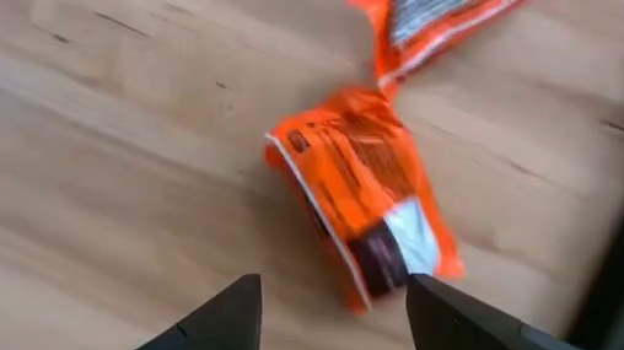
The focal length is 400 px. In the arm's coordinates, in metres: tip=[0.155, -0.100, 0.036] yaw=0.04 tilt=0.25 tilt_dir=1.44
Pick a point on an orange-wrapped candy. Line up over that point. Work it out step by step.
Orange-wrapped candy: at (366, 195)
Where the gripper would land: (325, 260)
Offset right in the picture ≈ 0.013 m
Offset up in the picture ≈ 0.024 m
Picture right, in the arm's axes = (cos(yaw), sin(yaw)) = (cos(0.04), sin(0.04)) = (0.999, 0.040)
Picture up, in the arm's axes = (-sin(yaw), cos(yaw)) = (-0.040, 0.999)
Move = offset right × picture right + offset up × picture up = 0.013 × (0.999, 0.040) + 0.024 × (-0.040, 0.999) = (0.012, 0.024) m
Goal = tip + move = (0.155, -0.100) + (0.012, 0.024) = (0.167, -0.076) m
Distance to move = √(0.012² + 0.024²) = 0.027 m
Already lined up (within 0.02 m)? 0.027 ≥ 0.02, so no
